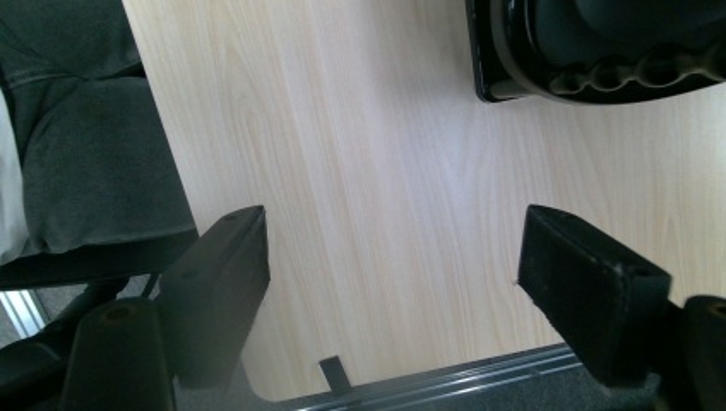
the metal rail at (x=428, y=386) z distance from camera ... 114 centimetres.
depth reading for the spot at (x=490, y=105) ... 32 centimetres.
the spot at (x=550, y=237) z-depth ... 9 centimetres.
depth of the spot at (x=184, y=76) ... 30 centimetres.
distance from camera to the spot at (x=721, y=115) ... 32 centimetres.
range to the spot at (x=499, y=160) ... 33 centimetres.
